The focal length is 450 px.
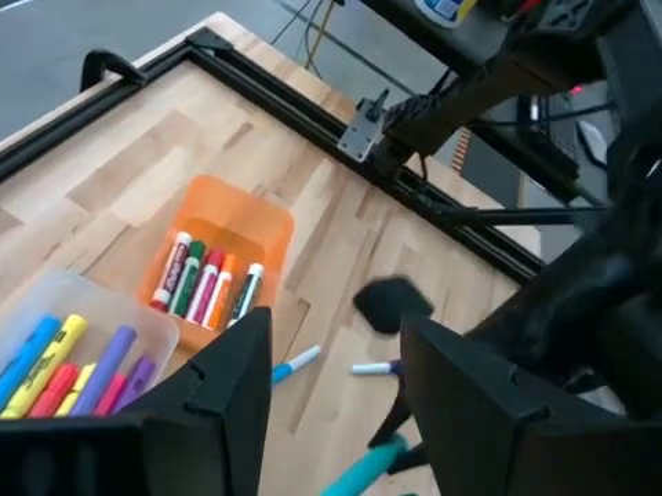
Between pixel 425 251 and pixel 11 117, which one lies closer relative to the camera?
pixel 425 251

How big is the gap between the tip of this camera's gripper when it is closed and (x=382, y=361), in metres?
0.472

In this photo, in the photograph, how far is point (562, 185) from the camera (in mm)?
989

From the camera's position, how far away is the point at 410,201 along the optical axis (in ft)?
2.461

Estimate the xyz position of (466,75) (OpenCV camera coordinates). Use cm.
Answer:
(16.0, -20.6, 54.2)

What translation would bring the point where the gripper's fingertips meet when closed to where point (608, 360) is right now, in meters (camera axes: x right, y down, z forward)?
(0.126, 0.032, 0.104)

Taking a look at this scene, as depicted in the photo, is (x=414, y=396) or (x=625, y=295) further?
(x=625, y=295)

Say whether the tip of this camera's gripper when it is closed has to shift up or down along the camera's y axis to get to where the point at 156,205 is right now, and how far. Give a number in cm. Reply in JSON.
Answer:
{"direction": "up", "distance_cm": 7.1}

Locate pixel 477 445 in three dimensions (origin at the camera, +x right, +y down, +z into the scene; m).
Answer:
(0.023, 0.031, 0.072)

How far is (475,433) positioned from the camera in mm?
72

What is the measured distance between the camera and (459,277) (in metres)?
0.720

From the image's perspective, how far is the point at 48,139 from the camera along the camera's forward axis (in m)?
0.491

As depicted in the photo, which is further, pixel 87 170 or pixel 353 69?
pixel 353 69

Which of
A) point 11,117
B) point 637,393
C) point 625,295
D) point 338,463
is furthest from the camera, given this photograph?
point 11,117

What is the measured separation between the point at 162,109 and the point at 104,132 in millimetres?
100

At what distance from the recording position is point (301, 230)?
0.619 m

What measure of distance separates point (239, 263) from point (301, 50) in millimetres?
2259

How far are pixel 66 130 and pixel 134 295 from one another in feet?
0.745

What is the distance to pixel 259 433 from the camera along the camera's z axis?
0.285 ft

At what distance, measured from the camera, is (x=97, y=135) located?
0.544m

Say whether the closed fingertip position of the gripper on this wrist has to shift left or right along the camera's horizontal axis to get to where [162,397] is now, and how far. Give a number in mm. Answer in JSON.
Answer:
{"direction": "left", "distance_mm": 27}

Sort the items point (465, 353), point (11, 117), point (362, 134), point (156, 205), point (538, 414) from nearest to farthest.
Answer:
point (538, 414) → point (465, 353) → point (156, 205) → point (362, 134) → point (11, 117)

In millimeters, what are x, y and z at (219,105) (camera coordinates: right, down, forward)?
(-173, -221, 683)

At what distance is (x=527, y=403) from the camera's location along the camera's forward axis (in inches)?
2.59

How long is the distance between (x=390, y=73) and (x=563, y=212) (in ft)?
7.755

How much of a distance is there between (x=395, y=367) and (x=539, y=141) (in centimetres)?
66.5

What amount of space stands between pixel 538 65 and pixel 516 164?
2.102 ft
